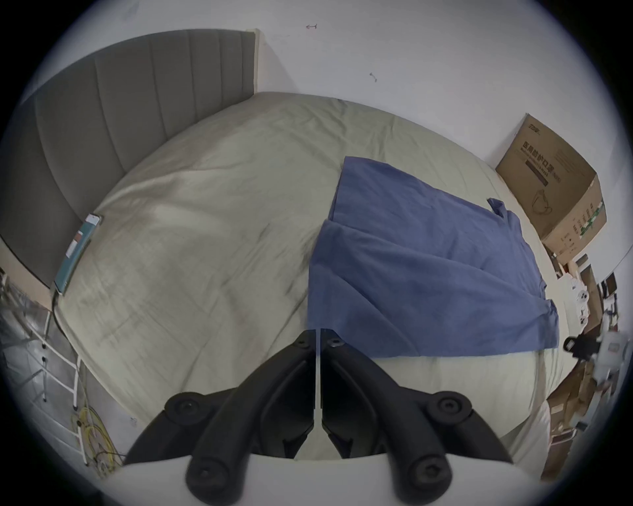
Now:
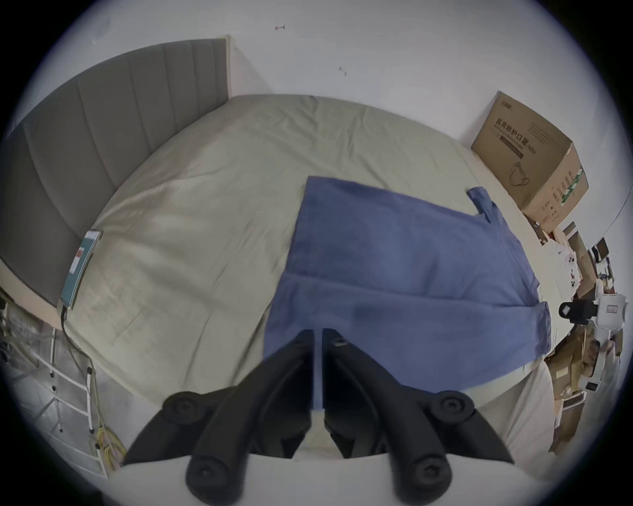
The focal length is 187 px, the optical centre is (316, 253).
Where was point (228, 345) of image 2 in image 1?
[228, 373]
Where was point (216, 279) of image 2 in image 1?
[221, 292]
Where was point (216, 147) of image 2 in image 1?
[236, 140]
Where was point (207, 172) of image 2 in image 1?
[224, 165]
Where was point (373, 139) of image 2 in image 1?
[403, 149]
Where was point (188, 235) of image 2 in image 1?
[193, 234]
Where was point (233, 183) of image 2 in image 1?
[251, 181]
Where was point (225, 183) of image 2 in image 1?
[242, 179]
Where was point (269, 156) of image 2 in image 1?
[294, 155]
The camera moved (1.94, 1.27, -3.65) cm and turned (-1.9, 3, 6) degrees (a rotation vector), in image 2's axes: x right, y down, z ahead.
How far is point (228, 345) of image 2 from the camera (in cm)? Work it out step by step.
Match in image 1: (228, 373)
Lens distortion: too large to triangulate
Depth: about 16.4 cm
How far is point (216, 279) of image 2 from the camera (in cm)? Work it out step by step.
Match in image 1: (221, 292)
Lens distortion: too large to triangulate
Depth: about 20.1 cm
